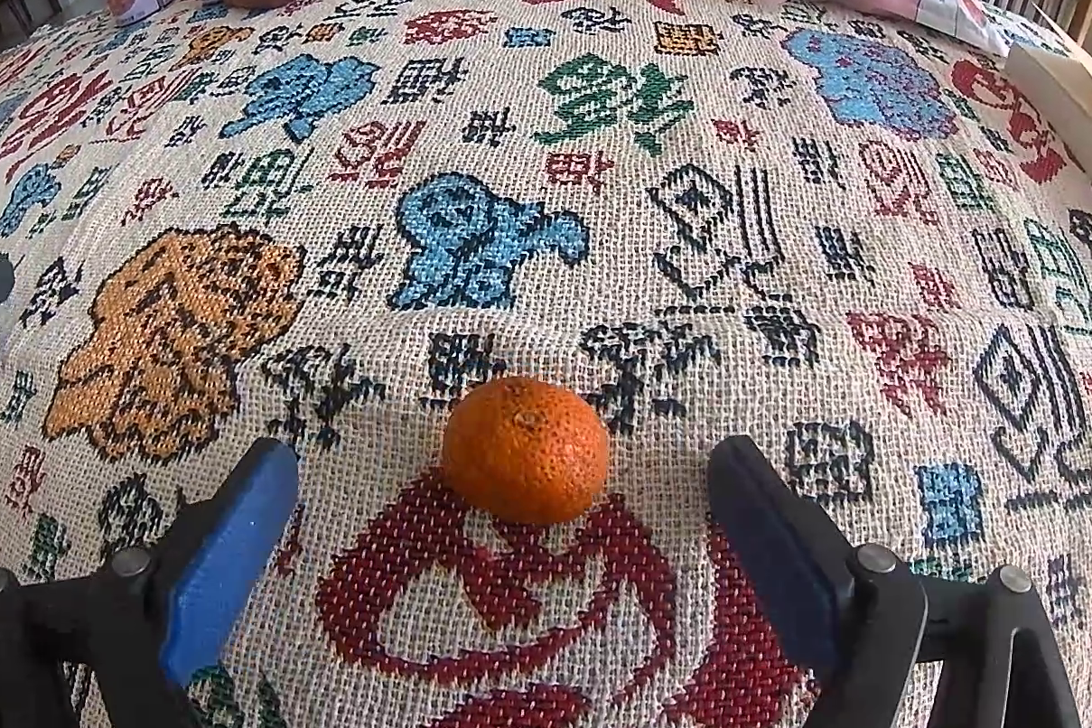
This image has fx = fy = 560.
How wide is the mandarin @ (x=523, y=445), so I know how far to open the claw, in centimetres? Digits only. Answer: 3
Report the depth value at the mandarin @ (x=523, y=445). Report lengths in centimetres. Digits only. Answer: 9
